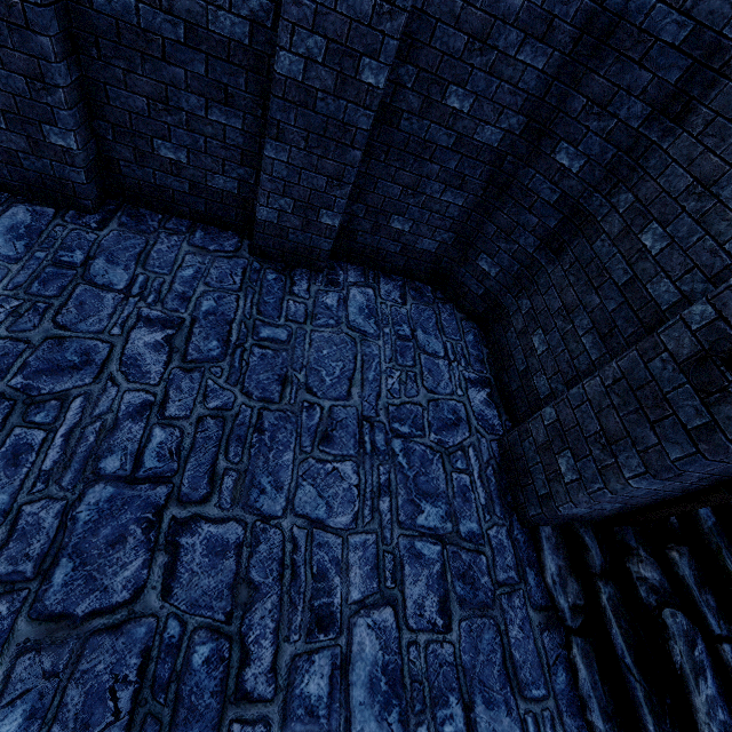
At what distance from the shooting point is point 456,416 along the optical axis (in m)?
4.41

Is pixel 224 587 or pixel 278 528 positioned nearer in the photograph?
pixel 224 587

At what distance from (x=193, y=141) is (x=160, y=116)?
0.35 metres

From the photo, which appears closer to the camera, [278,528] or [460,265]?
[278,528]

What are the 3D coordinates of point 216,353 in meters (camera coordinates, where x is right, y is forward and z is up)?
(-1.55, 3.79, 0.12)

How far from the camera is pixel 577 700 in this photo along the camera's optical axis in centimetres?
305

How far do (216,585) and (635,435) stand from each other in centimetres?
338

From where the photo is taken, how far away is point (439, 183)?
4523 mm

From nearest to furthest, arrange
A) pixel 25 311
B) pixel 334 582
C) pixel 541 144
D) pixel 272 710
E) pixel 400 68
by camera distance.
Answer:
1. pixel 272 710
2. pixel 334 582
3. pixel 25 311
4. pixel 400 68
5. pixel 541 144

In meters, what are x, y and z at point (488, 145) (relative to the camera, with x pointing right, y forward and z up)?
(1.41, 4.19, 2.52)

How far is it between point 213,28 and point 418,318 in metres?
3.73

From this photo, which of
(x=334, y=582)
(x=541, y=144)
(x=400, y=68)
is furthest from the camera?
(x=541, y=144)

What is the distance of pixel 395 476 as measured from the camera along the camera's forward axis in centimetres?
368

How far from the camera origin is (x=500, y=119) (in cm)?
398

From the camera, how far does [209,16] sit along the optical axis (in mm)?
3252

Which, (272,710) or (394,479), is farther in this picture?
(394,479)

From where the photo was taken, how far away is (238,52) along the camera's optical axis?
11.3ft

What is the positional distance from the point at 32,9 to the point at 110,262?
203cm

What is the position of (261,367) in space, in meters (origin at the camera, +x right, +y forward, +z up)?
(-1.11, 3.88, -0.02)

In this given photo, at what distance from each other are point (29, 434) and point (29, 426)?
0.07m

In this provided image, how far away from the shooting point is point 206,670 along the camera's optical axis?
240cm

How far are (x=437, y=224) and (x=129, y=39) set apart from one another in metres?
3.69

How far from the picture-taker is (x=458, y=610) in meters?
3.15
